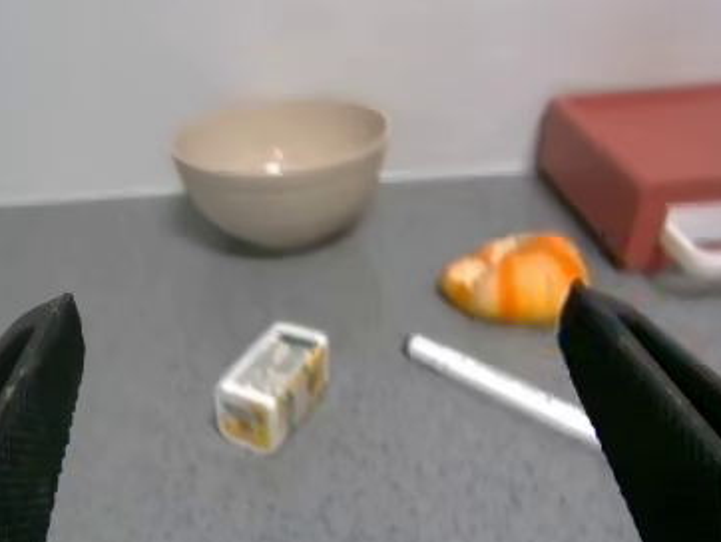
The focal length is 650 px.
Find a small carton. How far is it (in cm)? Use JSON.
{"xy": [273, 387], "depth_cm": 38.1}
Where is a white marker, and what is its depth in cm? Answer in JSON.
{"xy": [502, 387], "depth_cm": 40.8}
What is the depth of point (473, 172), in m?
0.70
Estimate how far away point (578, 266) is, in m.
0.46
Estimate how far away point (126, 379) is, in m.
0.46
